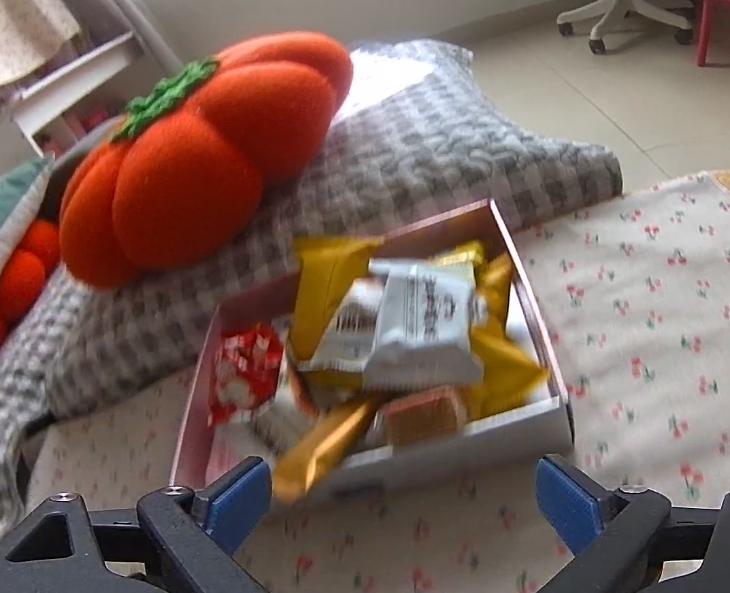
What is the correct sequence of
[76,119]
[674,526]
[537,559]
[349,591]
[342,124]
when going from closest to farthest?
[674,526]
[537,559]
[349,591]
[342,124]
[76,119]

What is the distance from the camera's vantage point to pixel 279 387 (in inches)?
12.26

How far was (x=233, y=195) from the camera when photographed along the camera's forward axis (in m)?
0.406

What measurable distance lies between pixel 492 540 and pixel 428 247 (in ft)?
0.769

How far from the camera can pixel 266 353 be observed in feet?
1.106

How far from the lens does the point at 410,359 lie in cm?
26.2

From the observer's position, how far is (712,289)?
282 mm

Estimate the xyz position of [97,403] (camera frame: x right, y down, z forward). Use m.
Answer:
(-0.294, 0.110, 0.490)

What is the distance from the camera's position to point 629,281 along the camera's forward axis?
1.049 feet

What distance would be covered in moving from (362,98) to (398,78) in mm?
57

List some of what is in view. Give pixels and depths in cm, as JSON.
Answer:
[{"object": "silver-white packet", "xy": [424, 317], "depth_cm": 27.4}]

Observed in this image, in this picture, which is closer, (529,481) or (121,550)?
(121,550)

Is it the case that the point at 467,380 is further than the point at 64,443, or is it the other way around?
the point at 64,443

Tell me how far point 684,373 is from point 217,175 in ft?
1.209

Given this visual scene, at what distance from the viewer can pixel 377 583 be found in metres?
0.244

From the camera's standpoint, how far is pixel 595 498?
0.091 m

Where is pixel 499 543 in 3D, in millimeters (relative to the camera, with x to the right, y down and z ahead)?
(68, 127, 233)

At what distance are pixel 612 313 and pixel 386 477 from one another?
182mm
